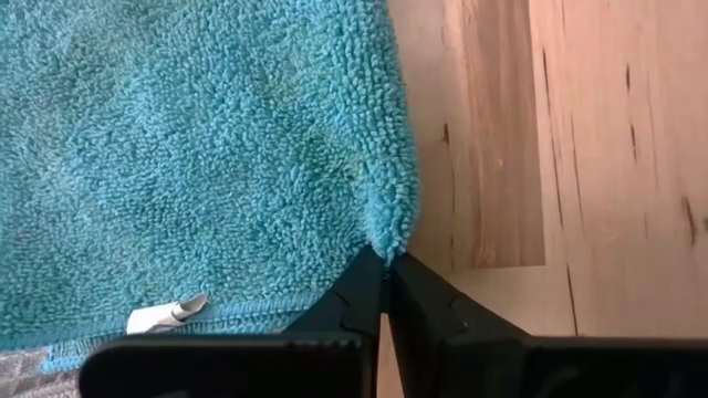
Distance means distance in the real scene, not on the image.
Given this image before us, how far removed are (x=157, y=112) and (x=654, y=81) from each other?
6.00 inches

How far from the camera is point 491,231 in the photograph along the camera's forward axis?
11.2 cm

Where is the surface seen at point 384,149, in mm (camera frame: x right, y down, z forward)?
(8, -16, 106)

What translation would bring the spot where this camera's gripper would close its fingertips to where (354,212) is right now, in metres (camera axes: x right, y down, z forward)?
(-0.011, -0.016, 0.001)

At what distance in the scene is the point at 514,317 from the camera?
0.12 m

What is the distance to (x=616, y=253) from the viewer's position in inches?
4.22

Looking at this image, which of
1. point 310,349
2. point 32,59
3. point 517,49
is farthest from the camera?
point 32,59

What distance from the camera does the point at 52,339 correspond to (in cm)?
12.9

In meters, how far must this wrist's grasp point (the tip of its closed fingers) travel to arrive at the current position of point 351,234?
0.01

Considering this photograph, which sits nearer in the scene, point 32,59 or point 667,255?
point 667,255

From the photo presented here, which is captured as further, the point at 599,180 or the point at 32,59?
the point at 32,59

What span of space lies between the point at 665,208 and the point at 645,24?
52 millimetres

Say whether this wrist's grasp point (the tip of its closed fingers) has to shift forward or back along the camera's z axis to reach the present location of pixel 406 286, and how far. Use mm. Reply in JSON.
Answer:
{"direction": "back", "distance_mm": 30}

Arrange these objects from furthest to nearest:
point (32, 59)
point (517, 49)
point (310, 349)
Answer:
point (32, 59) > point (517, 49) > point (310, 349)

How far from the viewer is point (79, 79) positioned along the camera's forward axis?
125mm

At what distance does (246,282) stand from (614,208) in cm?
11.7

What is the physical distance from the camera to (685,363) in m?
0.04

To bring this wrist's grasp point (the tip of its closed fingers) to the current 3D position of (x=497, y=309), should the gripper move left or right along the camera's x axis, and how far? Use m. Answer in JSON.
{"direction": "right", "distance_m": 0.035}

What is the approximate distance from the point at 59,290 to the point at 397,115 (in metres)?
0.14

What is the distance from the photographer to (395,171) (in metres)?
0.10

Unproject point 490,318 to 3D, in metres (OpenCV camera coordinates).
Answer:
(0.024, 0.021, 0.064)

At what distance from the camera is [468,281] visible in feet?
0.38

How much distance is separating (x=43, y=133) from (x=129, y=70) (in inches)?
1.61

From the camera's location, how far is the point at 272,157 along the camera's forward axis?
0.377ft

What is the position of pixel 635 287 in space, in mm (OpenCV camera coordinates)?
(85, 26, 107)

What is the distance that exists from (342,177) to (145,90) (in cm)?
7.5
